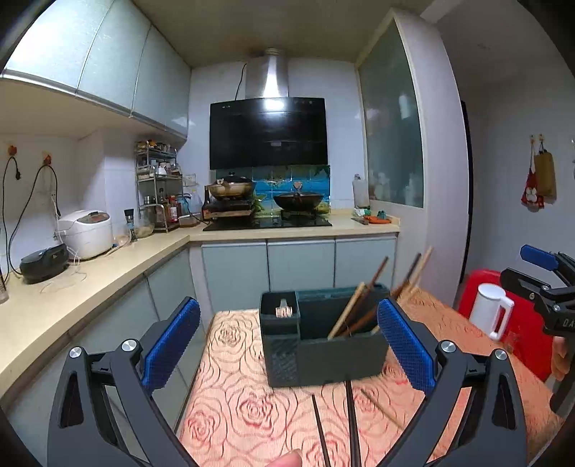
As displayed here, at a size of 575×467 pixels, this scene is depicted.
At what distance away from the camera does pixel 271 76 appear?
4.443 feet

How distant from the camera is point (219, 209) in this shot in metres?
1.269

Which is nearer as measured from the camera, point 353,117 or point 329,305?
point 329,305

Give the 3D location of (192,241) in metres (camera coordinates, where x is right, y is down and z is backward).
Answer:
(-0.527, 0.018, -1.157)

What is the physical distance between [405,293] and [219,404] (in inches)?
14.33

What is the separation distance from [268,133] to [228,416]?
61.74 inches

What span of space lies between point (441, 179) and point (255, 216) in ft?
4.046

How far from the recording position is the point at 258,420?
25.5 cm

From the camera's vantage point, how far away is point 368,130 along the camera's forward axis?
1491mm

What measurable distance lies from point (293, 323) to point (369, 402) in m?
0.202

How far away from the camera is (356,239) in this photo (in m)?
1.182

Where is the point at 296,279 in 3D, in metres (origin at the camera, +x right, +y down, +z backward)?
(0.053, 0.231, -1.224)

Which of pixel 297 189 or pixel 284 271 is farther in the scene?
pixel 297 189

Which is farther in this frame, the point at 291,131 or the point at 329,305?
the point at 291,131

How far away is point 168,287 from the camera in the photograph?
0.894m

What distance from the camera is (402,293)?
32.3 cm

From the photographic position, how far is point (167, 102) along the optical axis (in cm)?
112.3
